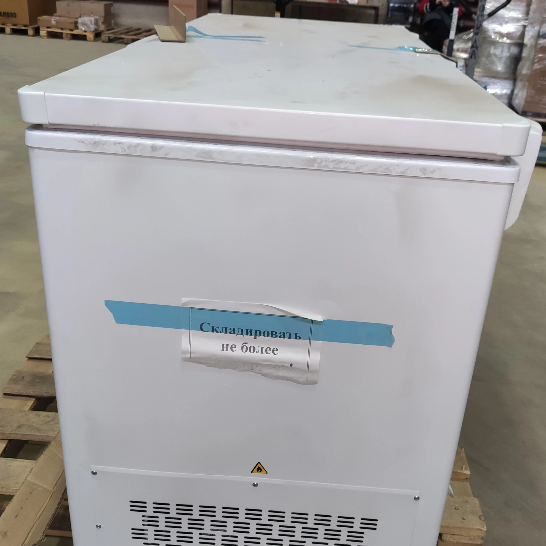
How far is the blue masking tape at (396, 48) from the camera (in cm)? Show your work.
Edges: (350, 45), (441, 53)
Actual size ≈ 20.8 cm
Size in pixels = √((441 - 350)² + (53 - 45)²) = 91 px
Focal length ≈ 670 px
Distance = focal length × actual size / size in pixels = 670 × 20.8 / 91 = 153.1 cm
